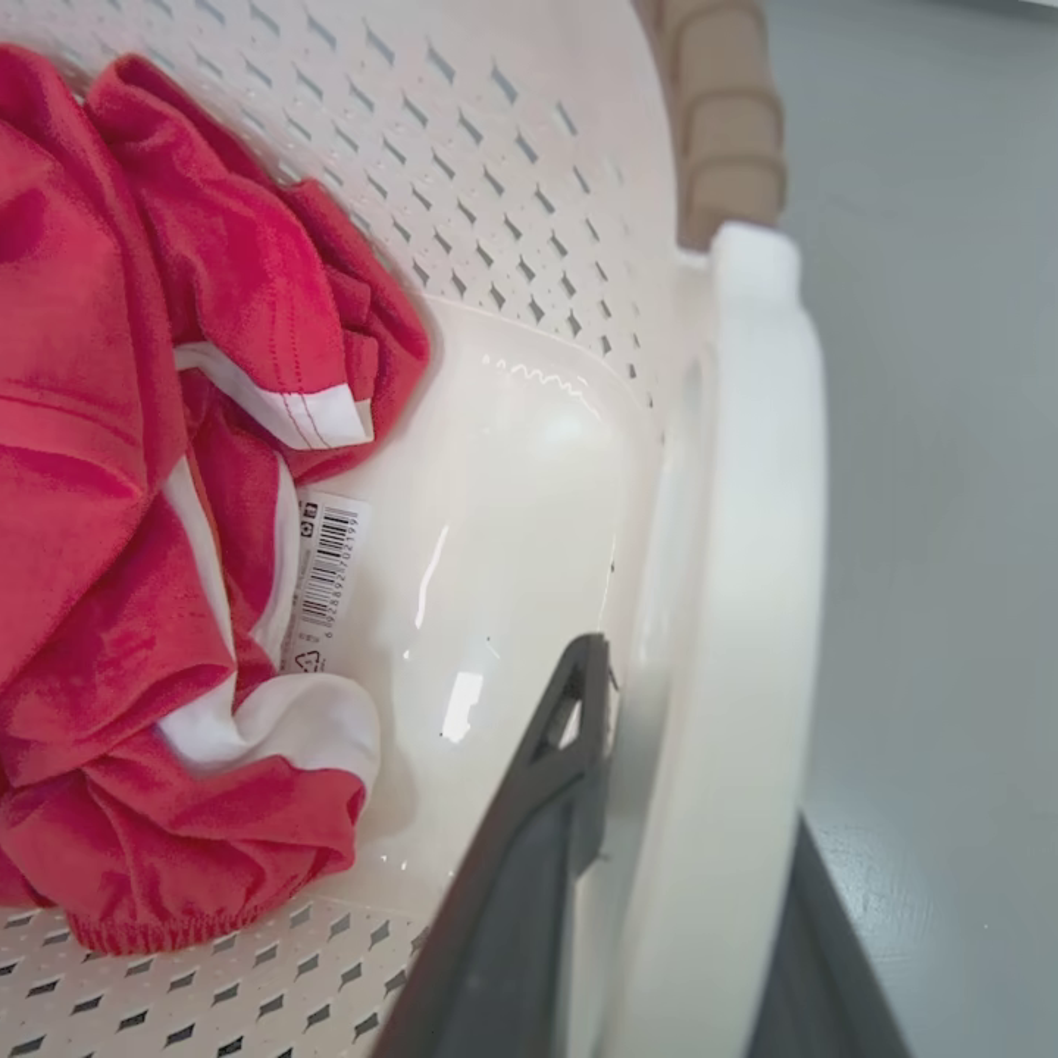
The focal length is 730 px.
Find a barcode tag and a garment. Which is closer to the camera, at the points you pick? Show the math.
Barcode tag: pixel (332, 516), depth ≈ 20.9 cm
Garment: pixel (52, 335), depth ≈ 14.2 cm
Comparison: 14.2 < 20.9
Closer to the camera: garment
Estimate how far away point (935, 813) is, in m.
0.198
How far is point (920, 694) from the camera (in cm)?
20.0
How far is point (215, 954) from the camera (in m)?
0.170
